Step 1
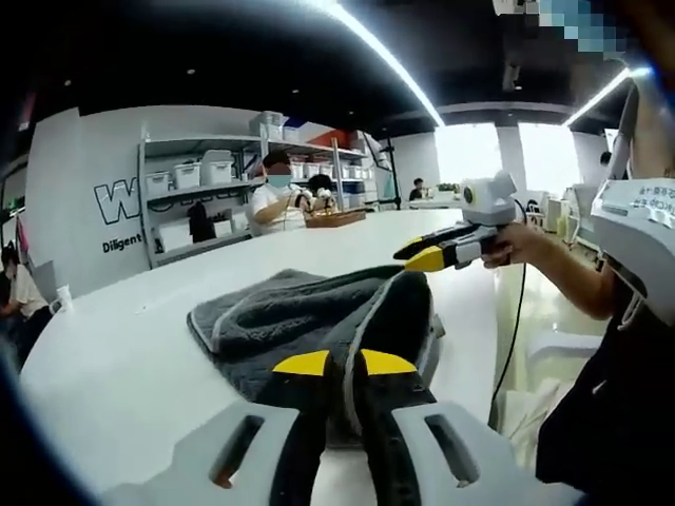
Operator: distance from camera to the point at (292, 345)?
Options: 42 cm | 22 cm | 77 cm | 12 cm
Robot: 22 cm
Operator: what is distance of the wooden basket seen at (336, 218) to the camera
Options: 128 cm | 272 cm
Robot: 128 cm
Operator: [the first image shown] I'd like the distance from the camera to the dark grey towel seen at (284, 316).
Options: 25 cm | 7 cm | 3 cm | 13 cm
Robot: 25 cm
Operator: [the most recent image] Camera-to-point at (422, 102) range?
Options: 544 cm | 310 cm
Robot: 310 cm
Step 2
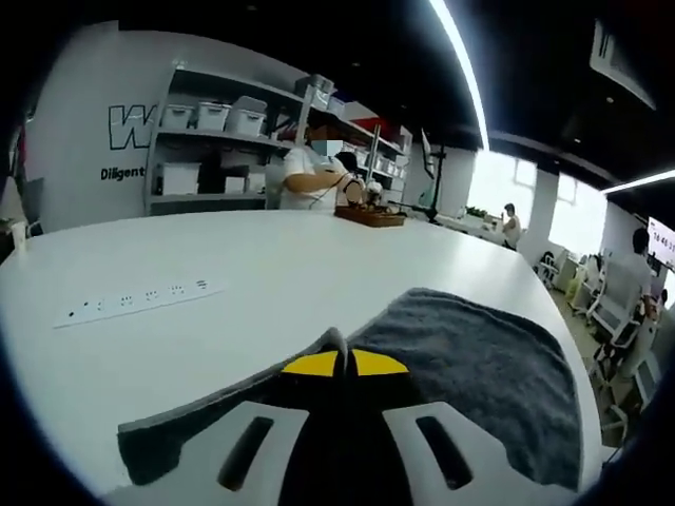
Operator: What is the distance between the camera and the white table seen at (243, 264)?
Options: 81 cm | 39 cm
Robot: 39 cm
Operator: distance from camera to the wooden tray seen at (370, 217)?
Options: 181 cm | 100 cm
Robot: 100 cm
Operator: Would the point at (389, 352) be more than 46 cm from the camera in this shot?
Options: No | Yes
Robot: No
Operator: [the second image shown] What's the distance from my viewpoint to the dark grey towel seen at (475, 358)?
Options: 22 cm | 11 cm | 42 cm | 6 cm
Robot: 22 cm
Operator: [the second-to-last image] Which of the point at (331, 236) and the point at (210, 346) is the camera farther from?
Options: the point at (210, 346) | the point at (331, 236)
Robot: the point at (331, 236)
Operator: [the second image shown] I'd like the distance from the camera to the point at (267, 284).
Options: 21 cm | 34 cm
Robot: 34 cm
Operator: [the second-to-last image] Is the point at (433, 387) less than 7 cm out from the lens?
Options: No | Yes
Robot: No
